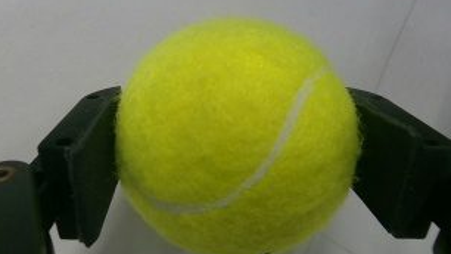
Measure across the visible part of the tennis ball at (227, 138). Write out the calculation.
Physical size ≈ 6.7 cm
Opposite edges: (117, 138), (358, 138)
Size in the image = 358 - 117 = 241 px
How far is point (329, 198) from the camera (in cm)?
8.3
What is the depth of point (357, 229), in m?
0.139
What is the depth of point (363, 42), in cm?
18.1
